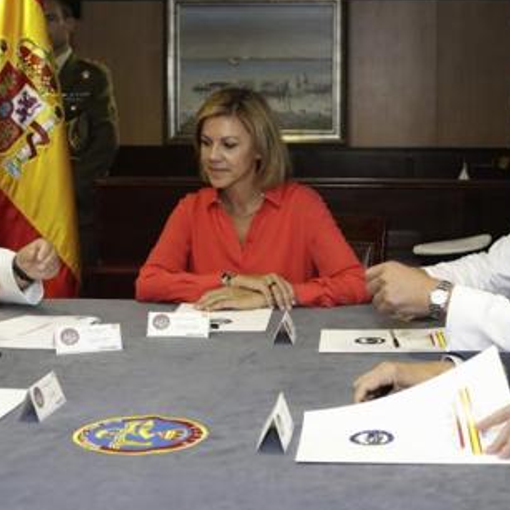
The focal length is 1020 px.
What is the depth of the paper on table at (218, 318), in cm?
258.5
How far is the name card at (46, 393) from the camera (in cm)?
174.4
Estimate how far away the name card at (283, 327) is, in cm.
235.5
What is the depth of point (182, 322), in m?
2.420
